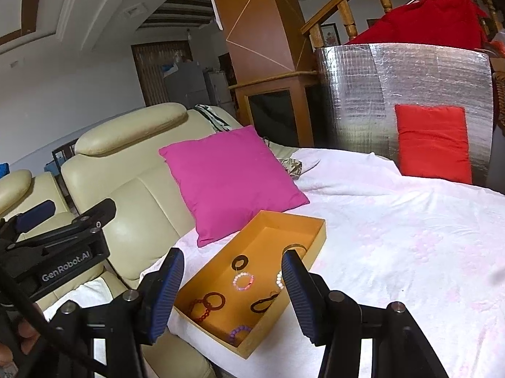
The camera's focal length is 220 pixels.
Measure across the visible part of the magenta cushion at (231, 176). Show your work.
Physical size: about 35.3 cm
Endpoints: (182, 197), (276, 158)
Size in the image = sqrt((276 - 182)^2 + (197 - 158)^2) = 102 px
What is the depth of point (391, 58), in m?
0.701
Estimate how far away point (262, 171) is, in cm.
72.2
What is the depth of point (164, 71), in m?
4.237
